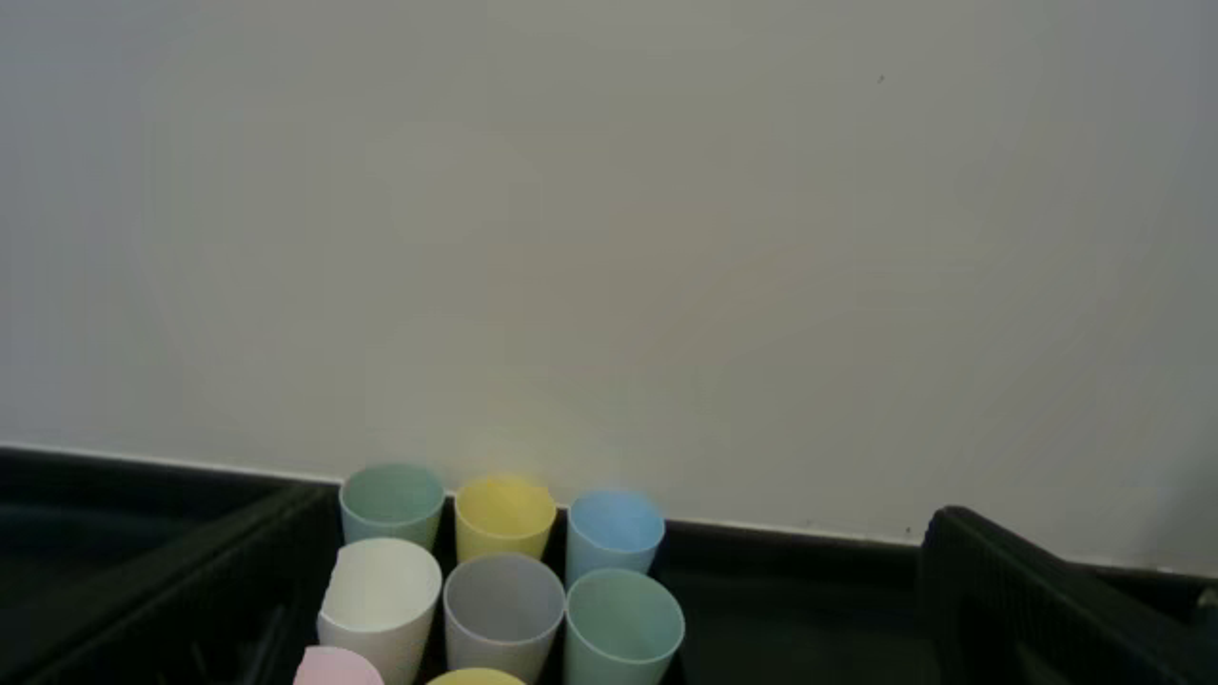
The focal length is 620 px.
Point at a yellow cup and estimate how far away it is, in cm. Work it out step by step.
Location: (505, 505)
Opposite edges: (457, 518), (554, 515)
Apparent span = sqrt((554 - 457)^2 + (518 - 515)^2) = 97 px
Actual span ≈ 7.3 cm
Depth = focal length * actual span / apparent span = 620 * 7.3 / 97 = 46.7 cm
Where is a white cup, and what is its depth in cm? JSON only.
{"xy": [383, 592], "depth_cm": 39.1}
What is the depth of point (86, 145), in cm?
40.8
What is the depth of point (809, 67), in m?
0.419
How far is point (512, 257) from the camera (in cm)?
44.9
